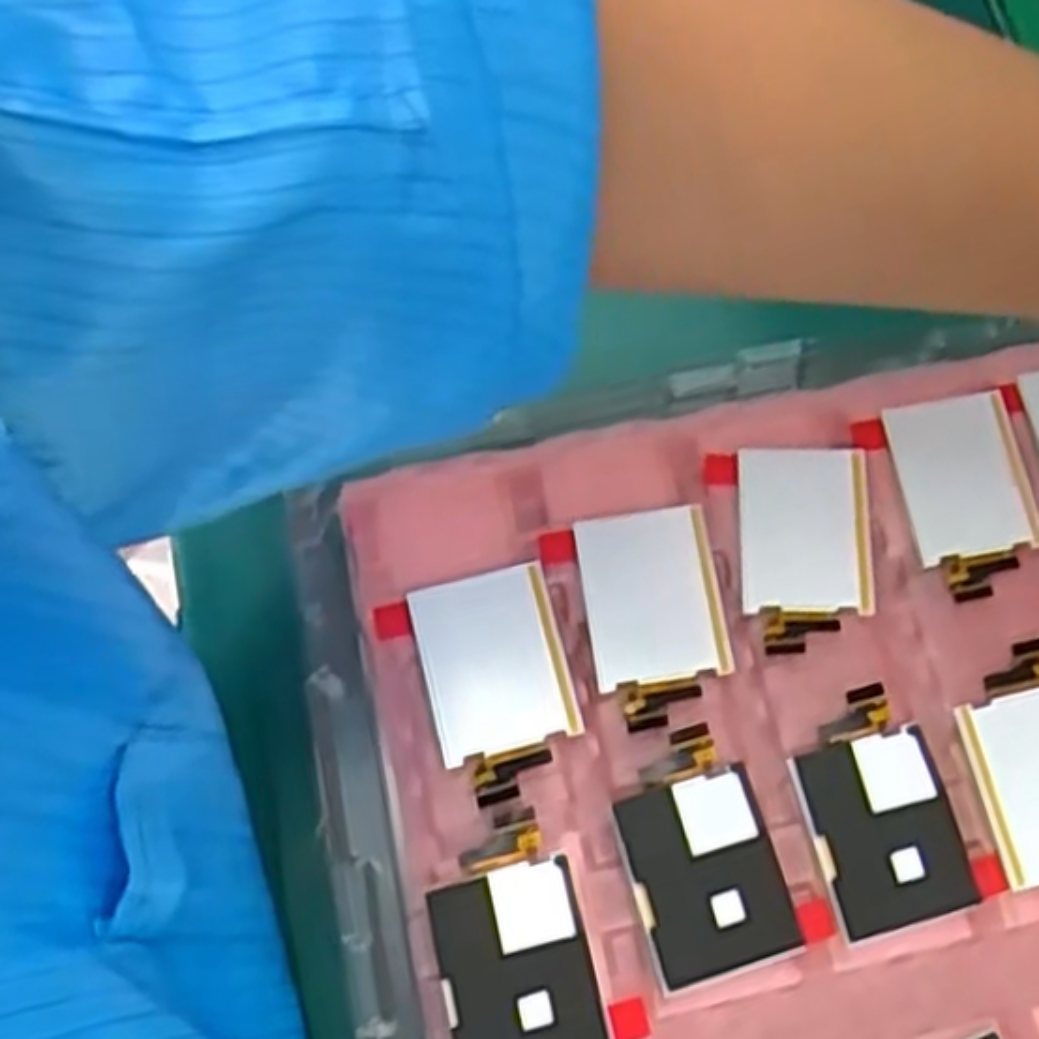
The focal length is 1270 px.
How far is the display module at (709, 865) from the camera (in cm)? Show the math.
Opposite edges: (667, 780), (730, 973)
Physical size ≈ 4.9 cm
Size in pixels = √((730 - 667)² + (973 - 780)²) = 203 px
Distance from the camera = focal length × physical size / size in pixels = 1270 × 4.9 / 203 = 30.7 cm
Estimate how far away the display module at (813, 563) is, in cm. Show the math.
Opposite edges: (796, 447), (802, 651)
Physical size ≈ 5.4 cm
Size in pixels = √((802 - 796)² + (651 - 447)²) = 204 px
Distance from the camera = focal length × physical size / size in pixels = 1270 × 5.4 / 204 = 33.6 cm
